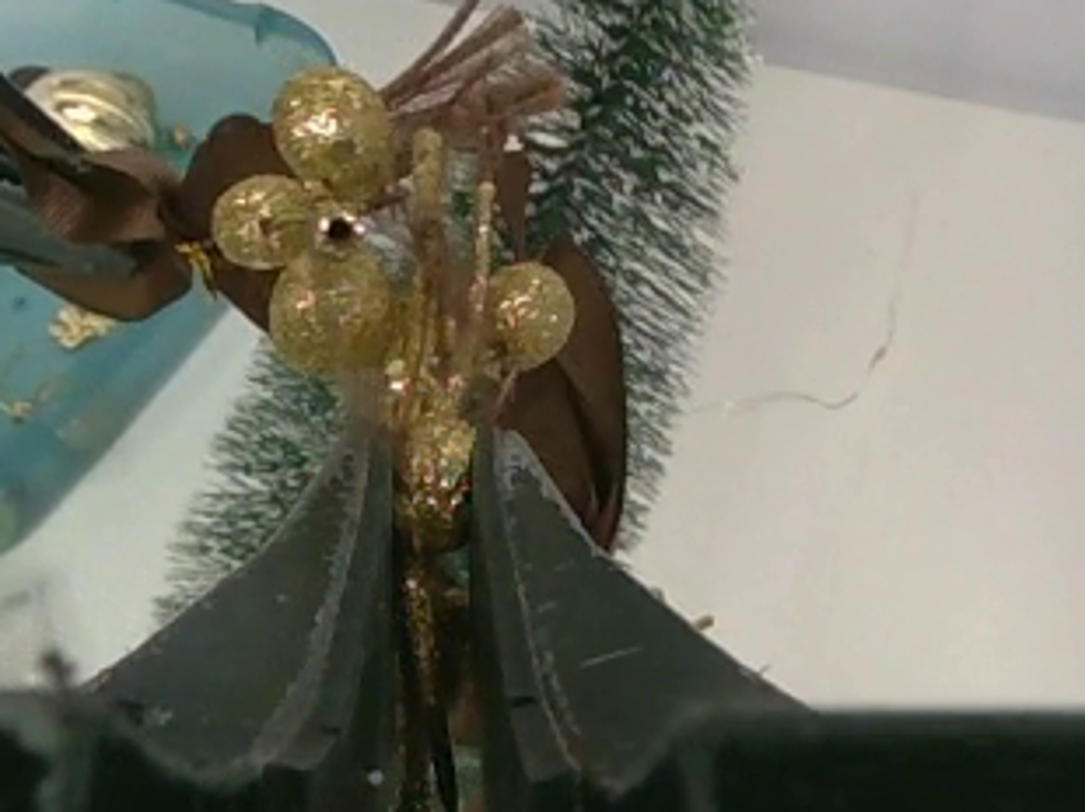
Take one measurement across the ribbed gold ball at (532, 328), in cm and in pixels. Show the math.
Real span ≈ 1.2 cm
Endpoints: (532, 264), (532, 365)
Span in the image = 365 − 264 = 101 px
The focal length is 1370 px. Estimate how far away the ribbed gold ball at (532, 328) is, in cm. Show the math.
Depth = focal length × real span ÷ span in the image = 1370 × 1.2 ÷ 101 = 16.3 cm
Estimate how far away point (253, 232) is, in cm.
17.6
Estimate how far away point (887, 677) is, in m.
0.554
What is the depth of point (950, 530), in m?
0.599
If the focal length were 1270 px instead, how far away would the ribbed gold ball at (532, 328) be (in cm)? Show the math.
Depth = focal length × real span ÷ span in the image = 1270 × 1.2 ÷ 101 = 15.1 cm
